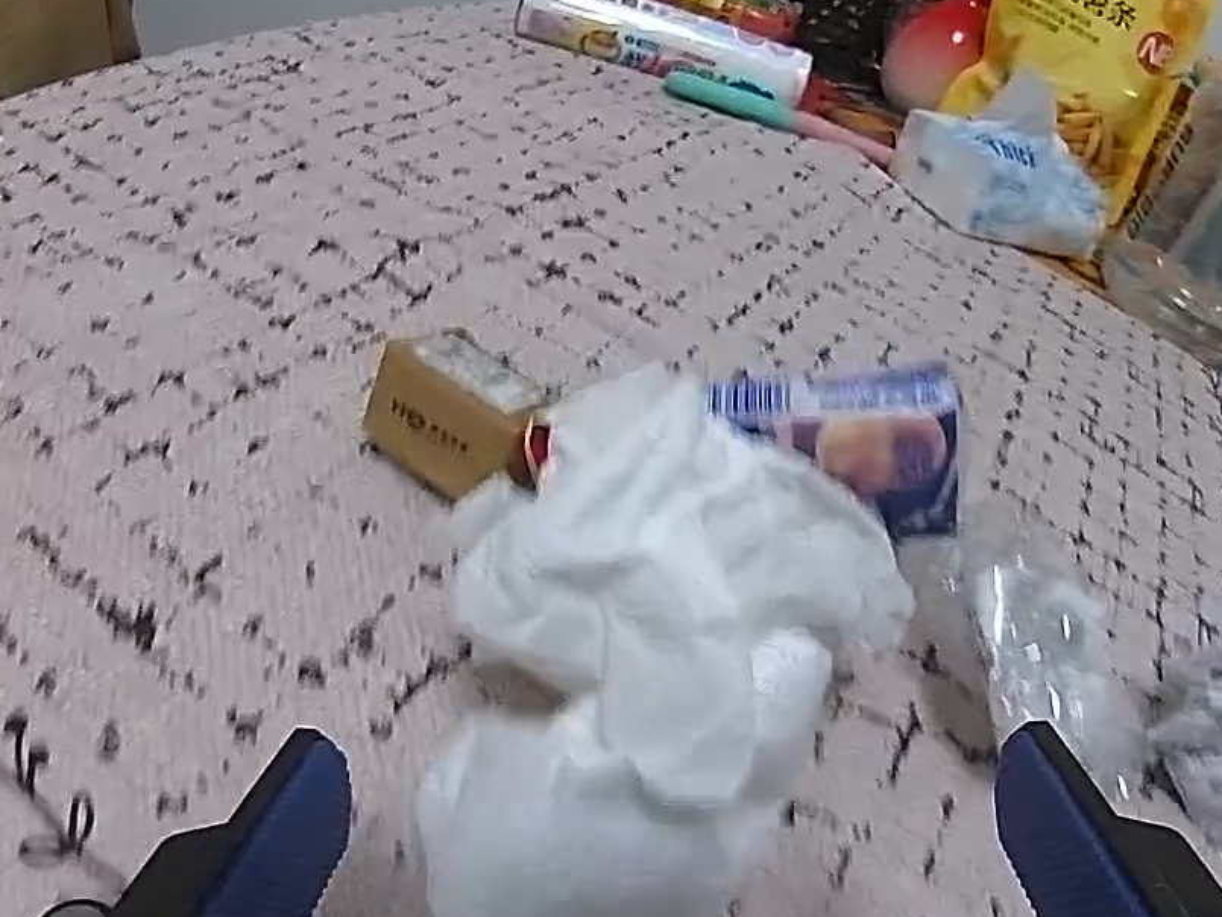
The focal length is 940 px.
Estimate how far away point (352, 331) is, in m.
0.286
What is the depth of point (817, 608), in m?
0.160
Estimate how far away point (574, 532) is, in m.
0.138
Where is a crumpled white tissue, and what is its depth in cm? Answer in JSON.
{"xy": [653, 685], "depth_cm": 13.9}
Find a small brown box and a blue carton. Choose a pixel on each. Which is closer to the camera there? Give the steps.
Small brown box: pixel (448, 413), depth ~ 23.2 cm
Blue carton: pixel (873, 436), depth ~ 21.1 cm
Depths: 21.1 < 23.2
Closer to the camera: blue carton
